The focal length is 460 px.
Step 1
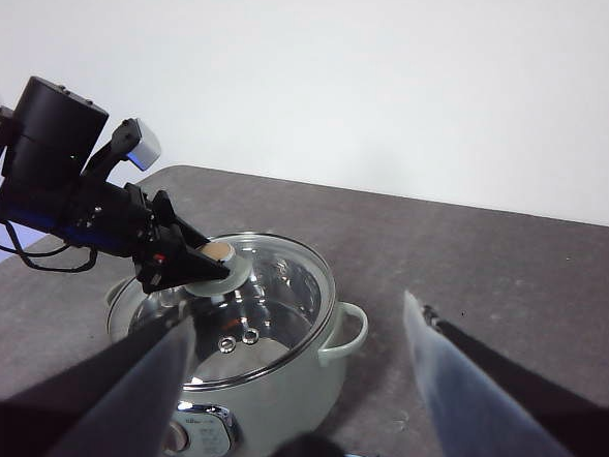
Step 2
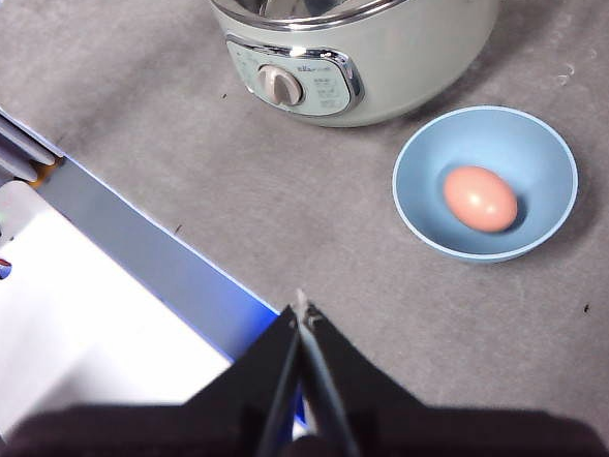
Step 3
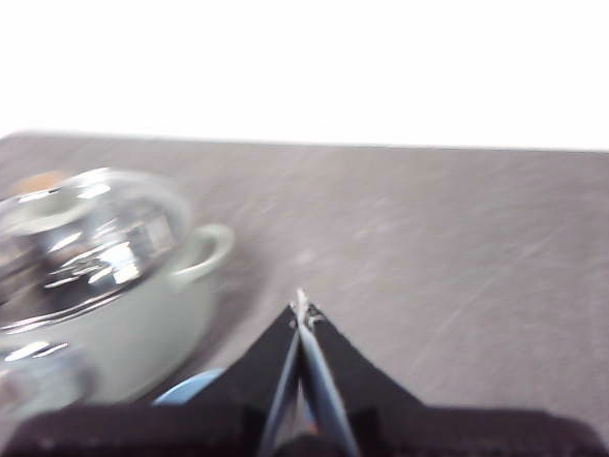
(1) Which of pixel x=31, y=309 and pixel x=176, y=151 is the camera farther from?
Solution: Comparing pixel x=31, y=309 with pixel x=176, y=151, the object at greater depth is pixel x=176, y=151.
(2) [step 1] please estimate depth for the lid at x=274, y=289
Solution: Seen from the camera, the lid at x=274, y=289 lies at a depth of 21.8 inches.
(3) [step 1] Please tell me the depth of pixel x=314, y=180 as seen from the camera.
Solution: The camera sees pixel x=314, y=180 at a depth of 38.5 inches.
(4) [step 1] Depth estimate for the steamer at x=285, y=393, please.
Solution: The steamer at x=285, y=393 lies at roughly 16.5 inches from the camera.
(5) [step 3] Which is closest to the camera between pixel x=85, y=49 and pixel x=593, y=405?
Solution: From the camera's viewpoint, the closer of pixel x=85, y=49 and pixel x=593, y=405 is pixel x=593, y=405.
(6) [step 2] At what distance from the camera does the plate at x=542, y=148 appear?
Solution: Relative to the camera, the plate at x=542, y=148 sits at a depth of 13.3 inches.
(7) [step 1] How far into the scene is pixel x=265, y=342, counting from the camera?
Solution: As far as I can tell, pixel x=265, y=342 is 22.5 inches from the camera.
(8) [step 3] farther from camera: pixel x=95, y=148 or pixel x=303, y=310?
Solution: Comparing pixel x=303, y=310 and pixel x=95, y=148, the more distant object is pixel x=95, y=148.
